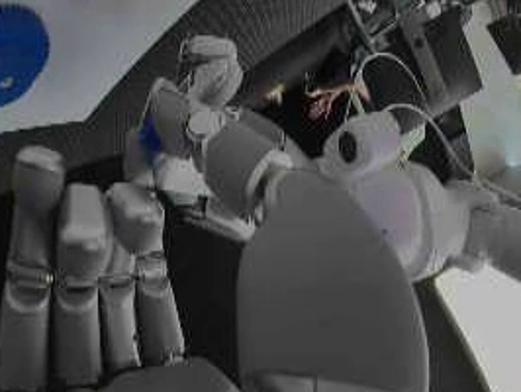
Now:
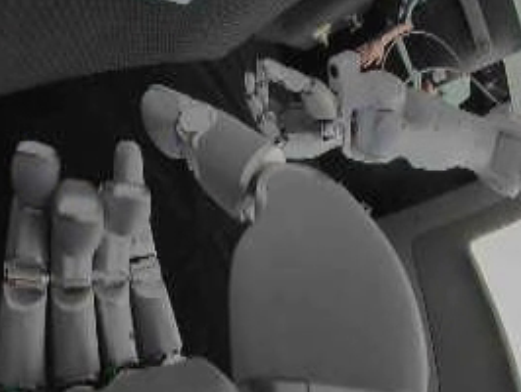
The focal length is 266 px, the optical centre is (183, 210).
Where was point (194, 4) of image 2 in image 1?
[99, 115]
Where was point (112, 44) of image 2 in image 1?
[5, 172]
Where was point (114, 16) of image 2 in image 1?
out of view
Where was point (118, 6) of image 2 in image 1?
out of view
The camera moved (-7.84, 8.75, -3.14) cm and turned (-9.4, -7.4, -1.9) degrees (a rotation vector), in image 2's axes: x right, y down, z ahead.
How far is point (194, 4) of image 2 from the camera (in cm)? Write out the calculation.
Same point in image 1: (99, 115)
Lens distortion: too large to triangulate
Depth by eye ≈ 34.5 cm
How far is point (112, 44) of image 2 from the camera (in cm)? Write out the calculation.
Same point in image 1: (5, 172)
Lens distortion: too large to triangulate
Depth by eye ≈ 31.8 cm
